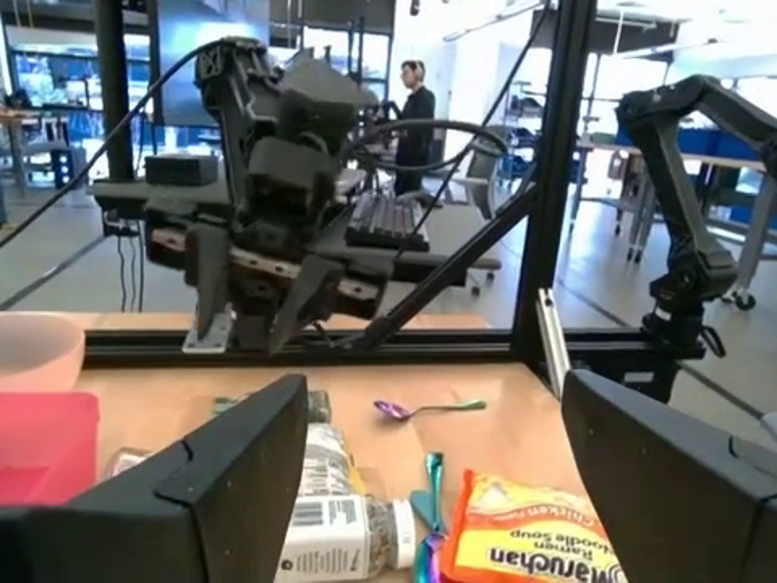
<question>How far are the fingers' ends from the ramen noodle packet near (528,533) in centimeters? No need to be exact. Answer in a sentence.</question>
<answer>Right now, the ramen noodle packet near (528,533) is 31 cm from the gripper tips.</answer>
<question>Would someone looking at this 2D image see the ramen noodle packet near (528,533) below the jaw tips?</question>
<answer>Yes.</answer>
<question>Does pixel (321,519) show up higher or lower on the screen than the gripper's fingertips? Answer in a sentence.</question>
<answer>Pixel (321,519) is lower in the 2D image.</answer>
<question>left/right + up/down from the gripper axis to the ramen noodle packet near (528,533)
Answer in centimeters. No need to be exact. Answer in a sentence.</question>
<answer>The alignment correction needed for the ramen noodle packet near (528,533) in the tool frame is 9 cm right and 23 cm down.</answer>
